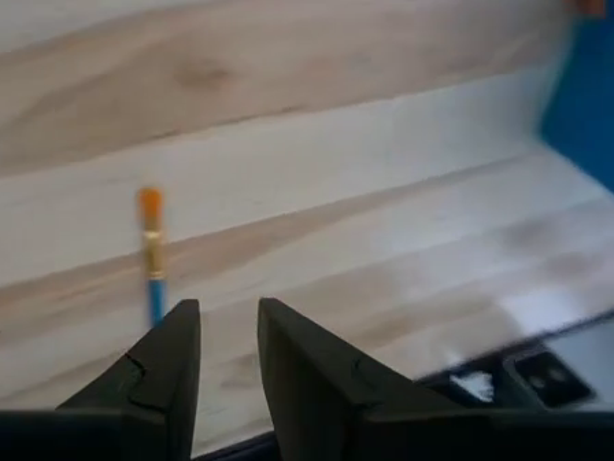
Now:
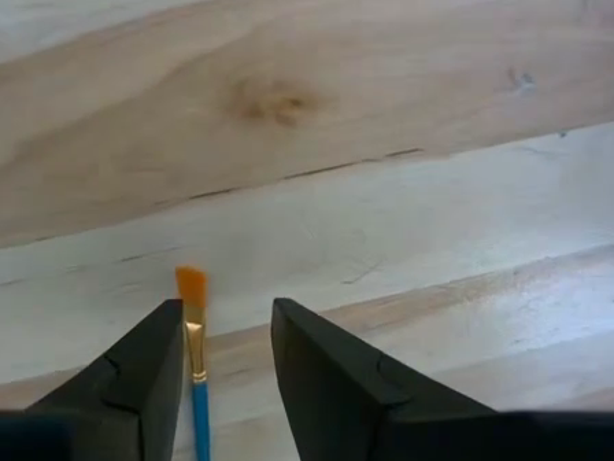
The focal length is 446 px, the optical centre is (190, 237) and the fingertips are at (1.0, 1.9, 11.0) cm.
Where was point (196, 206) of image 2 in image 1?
[157, 143]
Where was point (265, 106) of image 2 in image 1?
[201, 75]
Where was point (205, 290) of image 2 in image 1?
[161, 206]
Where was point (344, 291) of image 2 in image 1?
[256, 209]
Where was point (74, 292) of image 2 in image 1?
[69, 207]
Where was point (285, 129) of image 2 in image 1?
[213, 91]
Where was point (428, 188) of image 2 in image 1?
[307, 135]
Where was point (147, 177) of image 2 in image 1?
[124, 122]
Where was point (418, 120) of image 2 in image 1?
[296, 87]
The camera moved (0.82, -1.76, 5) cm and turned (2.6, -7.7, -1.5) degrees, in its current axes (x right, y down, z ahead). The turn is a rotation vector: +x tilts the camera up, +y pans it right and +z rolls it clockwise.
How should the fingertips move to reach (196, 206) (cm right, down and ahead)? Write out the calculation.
In image 1: (157, 143)
Lens distortion: small
Without the rotation = (157, 143) rotated by (-2.6, 7.7, 1.5) degrees = (219, 164)
Parallax in y = 164 − 206 = -42 px
Pixels from centre = 164 − 237 = -73 px
Depth = (focal length × move down − pixels from centre × move ahead) / parallax = (446 × (-1.76) − (-73) × 5) / (-42) = (-784.96 − (-365)) / (-42) = -419.96 / (-42) = 10.0 cm
Right of the camera = (x − centre x) × depth / focal length = (196 − 190) × 10.0 / 446 = 0.1 cm
Down from the camera = (y − centre y) × depth / focal length = (206 − 237) × 10.0 / 446 = -0.7 cm
From the fingertips = (right, down, depth) − fingertips = (0.1, -0.7, 10.0) − (1.0, 1.9, 11.0) = (-0.9, -2.6, -1.0) cm
Between the fingers? no
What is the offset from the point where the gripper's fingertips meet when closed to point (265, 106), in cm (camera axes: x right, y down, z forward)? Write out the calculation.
In image 1: (201, 75)
Lens distortion: small
Without the rotation = (201, 75) rotated by (-2.6, 7.7, 1.5) degrees = (265, 97)
Parallax in y = 97 − 106 = -9 px, too small to triangulate
Depth by eye ≈ 9.0 cm
Right of the camera = (x − centre x) × depth / focal length = (265 − 190) × 9.0 / 446 = 1.5 cm
Down from the camera = (y − centre y) × depth / focal length = (106 − 237) × 9.0 / 446 = -2.6 cm
From the fingertips = (right, down, depth) − fingertips = (1.5, -2.6, 9.0) − (1.0, 1.9, 11.0) = (0.5, -4.5, -2.0) cm
Between the fingers? no
